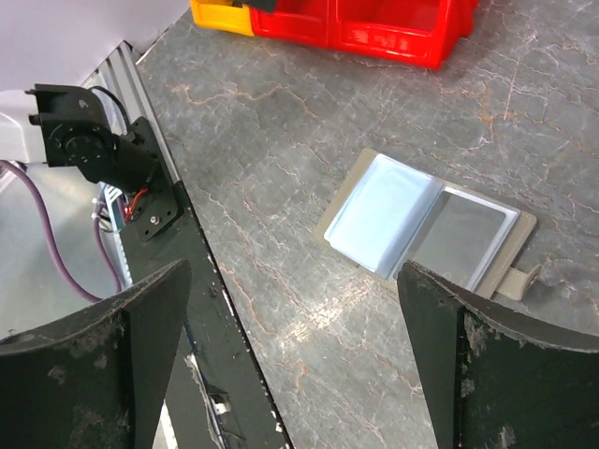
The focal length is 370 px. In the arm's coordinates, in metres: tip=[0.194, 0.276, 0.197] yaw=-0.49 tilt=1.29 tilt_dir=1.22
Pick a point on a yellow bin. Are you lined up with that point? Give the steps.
Yellow bin: pixel (217, 14)
Where the gripper would land, going straight down: (393, 317)
Offset right in the image ~ -0.174 m
Offset up in the image ~ 0.391 m
Image right, in the arm's axes = (cos(yaw), sin(yaw)) = (cos(-0.49), sin(-0.49)) = (0.882, -0.471)
Image up, in the arm's axes = (-sin(yaw), cos(yaw)) = (0.471, 0.882)
Move = offset right * image right + offset up * image up = -0.174 * (0.882, -0.471) + 0.391 * (0.471, 0.882) = (0.031, 0.427) m
Target = tip + move = (0.194, 0.276) + (0.031, 0.427) = (0.225, 0.703) m
Length of the move = sqrt(0.031**2 + 0.427**2) = 0.428 m
Lined up (within 0.02 m)? 0.428 >= 0.02, so no
